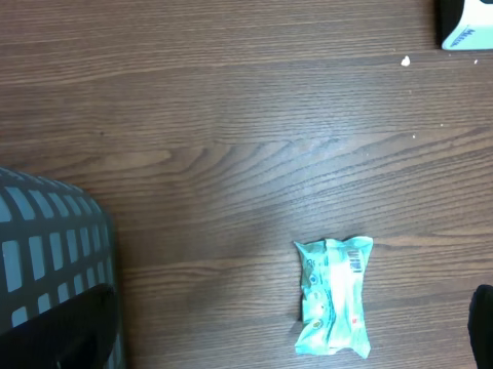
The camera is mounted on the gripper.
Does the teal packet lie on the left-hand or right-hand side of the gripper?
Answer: right
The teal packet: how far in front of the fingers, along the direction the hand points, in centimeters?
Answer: 21.2 cm
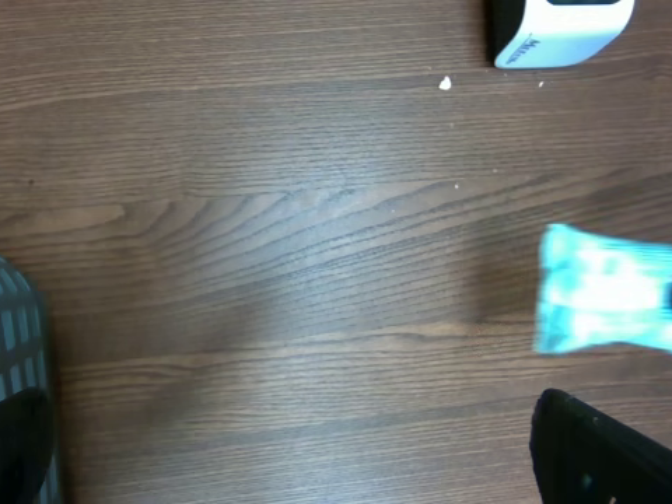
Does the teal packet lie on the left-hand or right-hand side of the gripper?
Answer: right
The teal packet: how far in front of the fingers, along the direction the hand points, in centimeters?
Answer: 19.5 cm
